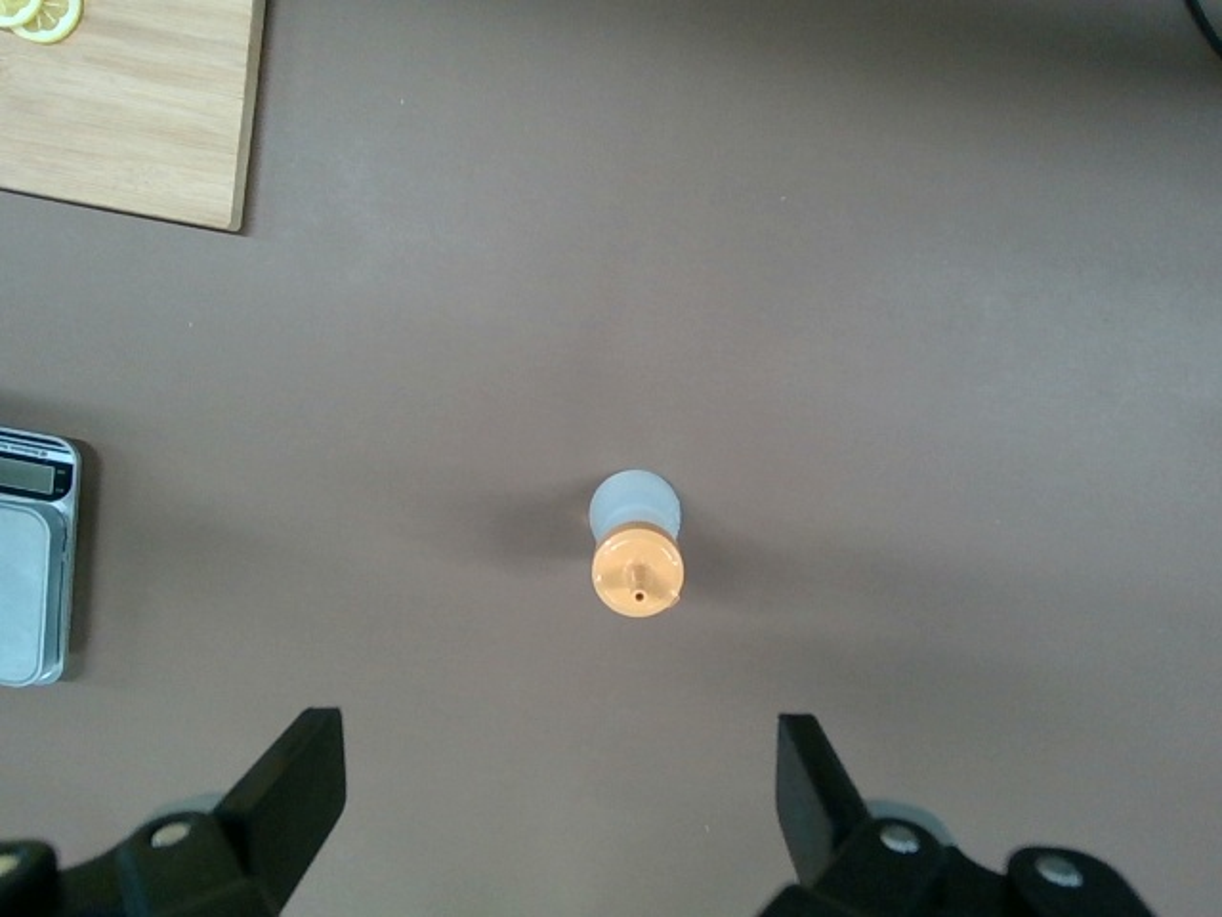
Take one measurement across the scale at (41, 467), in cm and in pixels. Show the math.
Real span ≈ 19.6 cm
Opposite edges: (40, 434), (40, 682)
Apparent span = 682 - 434 = 248 px
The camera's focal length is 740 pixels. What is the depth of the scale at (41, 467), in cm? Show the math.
Depth = focal length · real span / apparent span = 740 · 19.6 / 248 = 58.5 cm
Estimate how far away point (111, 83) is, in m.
0.527
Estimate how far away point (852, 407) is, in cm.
57.0
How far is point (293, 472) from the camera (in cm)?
58.3
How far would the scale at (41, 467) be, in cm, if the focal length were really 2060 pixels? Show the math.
Depth = focal length · real span / apparent span = 2060 · 19.6 / 248 = 162.8 cm
